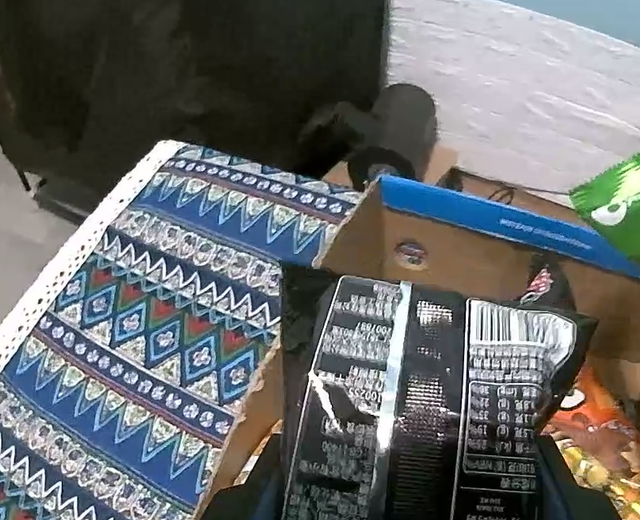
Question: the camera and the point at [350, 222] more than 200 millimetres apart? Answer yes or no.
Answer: yes

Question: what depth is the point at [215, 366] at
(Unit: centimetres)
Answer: 34.4 centimetres

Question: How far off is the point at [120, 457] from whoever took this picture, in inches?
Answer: 11.7 inches

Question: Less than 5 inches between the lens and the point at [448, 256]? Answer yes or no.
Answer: no

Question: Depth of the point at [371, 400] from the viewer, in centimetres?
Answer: 9.9 centimetres

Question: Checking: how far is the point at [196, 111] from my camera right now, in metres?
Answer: 0.519 metres

